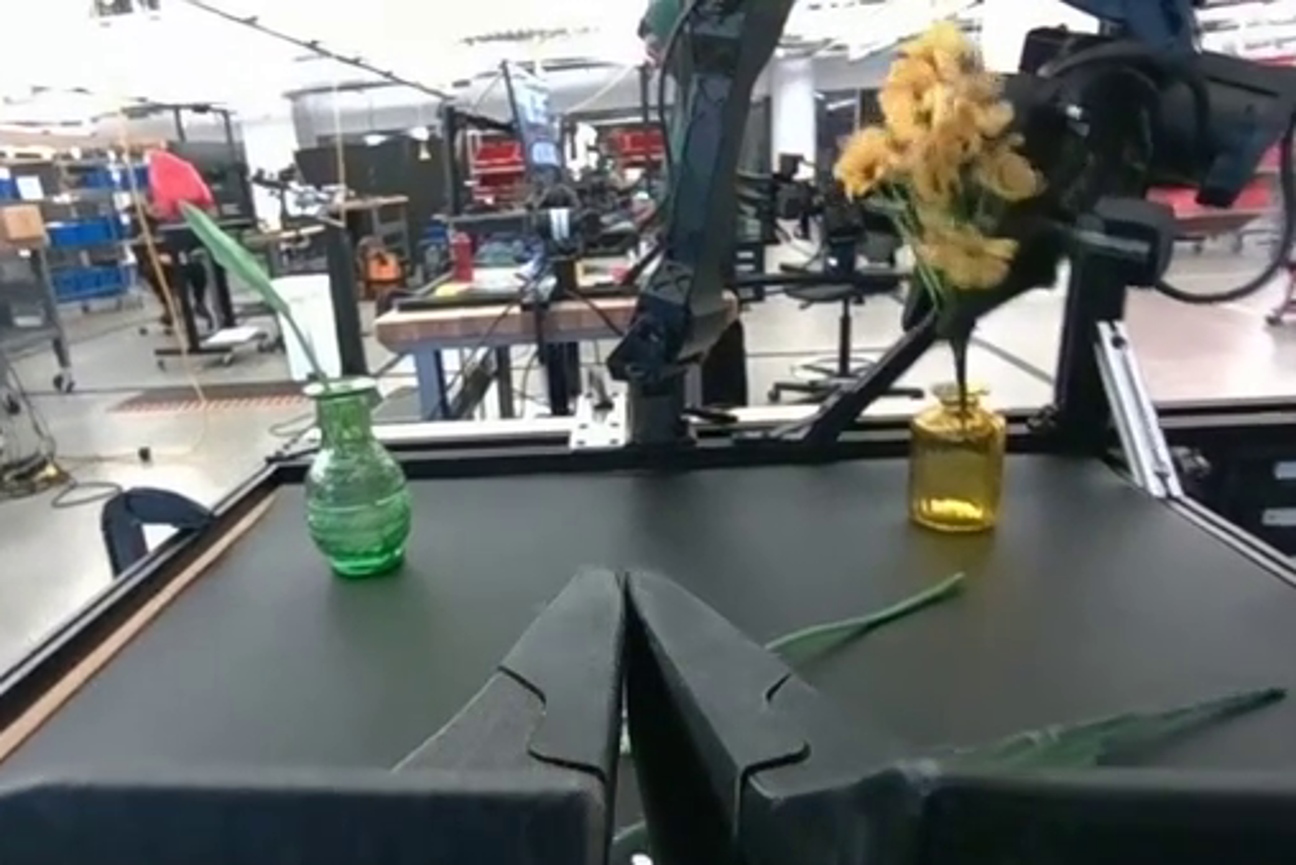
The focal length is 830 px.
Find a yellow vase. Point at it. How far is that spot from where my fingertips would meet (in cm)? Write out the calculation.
Where the fingertips would meet: at (627, 611), depth: about 11.0 cm
Yellow vase: at (957, 432), depth: about 56.2 cm
Ahead = object depth - fingertip depth = 56.2 - 11.0 = 45.2 cm
Right of the fingertips: about 26.7 cm
Down from the fingertips: about -4.3 cm
Total distance = sqrt(ahead^2 + right^2 + down^2) = sqrt(45.2^2 + 26.7^2 + (-4.3)^2) = 52.7 cm
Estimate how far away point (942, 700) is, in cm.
40.9
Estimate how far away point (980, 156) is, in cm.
48.1
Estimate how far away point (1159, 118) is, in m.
0.46
